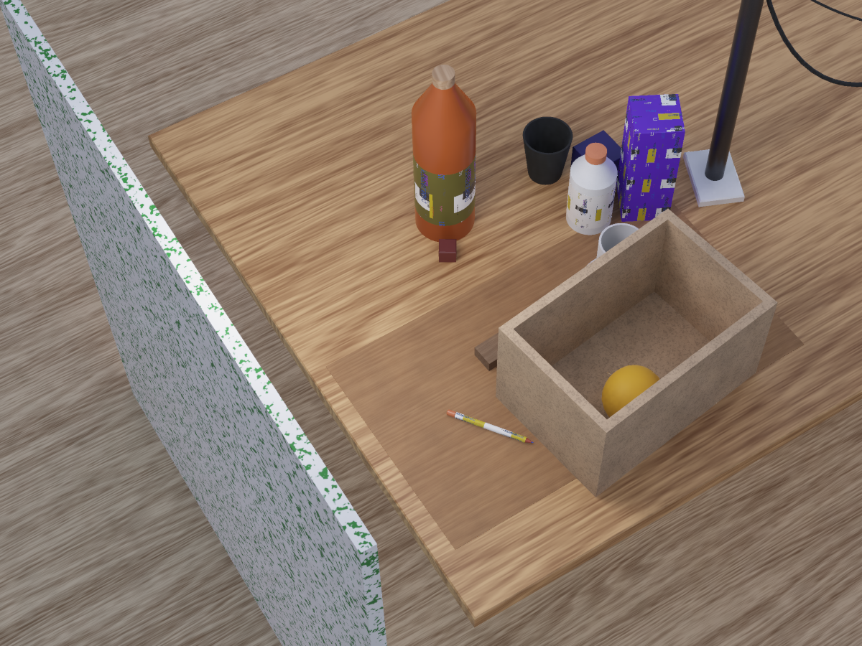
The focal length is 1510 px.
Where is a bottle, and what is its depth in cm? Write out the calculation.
Location: (591, 191)
Edges: (569, 186), (614, 191)
Size in the image = √((614 − 569)² + (191 − 186)²) = 45 px
Physical size ≈ 6.4 cm
Depth = focal length × physical size ÷ size in the image = 1510 × 6.4 ÷ 45 = 214.8 cm
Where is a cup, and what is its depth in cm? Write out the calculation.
Location: (547, 148)
Edges: (533, 181), (553, 117)
Size in the image = √((553 − 533)² + (181 − 117)²) = 67 px
Physical size ≈ 9.9 cm
Depth = focal length × physical size ÷ size in the image = 1510 × 9.9 ÷ 67 = 223.1 cm
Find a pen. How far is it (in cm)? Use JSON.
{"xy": [488, 426], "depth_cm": 202.7}
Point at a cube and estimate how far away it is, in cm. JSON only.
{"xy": [447, 250], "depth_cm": 217.1}
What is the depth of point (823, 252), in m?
2.19
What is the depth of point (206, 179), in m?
2.28
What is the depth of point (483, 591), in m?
1.90
